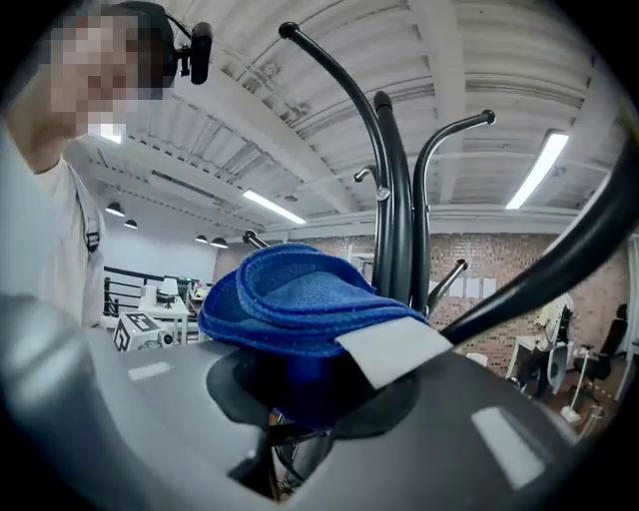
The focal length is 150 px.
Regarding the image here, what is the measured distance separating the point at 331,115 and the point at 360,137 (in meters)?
0.382

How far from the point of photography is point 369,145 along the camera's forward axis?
54.73 inches

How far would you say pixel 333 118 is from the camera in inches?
44.48

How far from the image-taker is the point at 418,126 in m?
1.006

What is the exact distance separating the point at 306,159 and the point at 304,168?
0.399 feet

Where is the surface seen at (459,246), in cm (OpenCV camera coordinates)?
(210.0, -8.7, 177.5)

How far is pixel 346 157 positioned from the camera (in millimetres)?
1635

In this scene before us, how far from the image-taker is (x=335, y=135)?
1.330 metres

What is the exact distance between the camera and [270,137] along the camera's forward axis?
110.8 cm

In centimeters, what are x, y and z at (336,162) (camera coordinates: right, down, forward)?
(22.4, -113.9, 174.5)

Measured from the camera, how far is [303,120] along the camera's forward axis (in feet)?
3.867

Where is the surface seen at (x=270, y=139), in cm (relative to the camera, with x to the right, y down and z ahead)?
(-43.3, -99.2, 111.3)

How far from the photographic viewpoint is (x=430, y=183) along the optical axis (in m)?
1.737

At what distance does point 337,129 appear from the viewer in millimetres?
1253
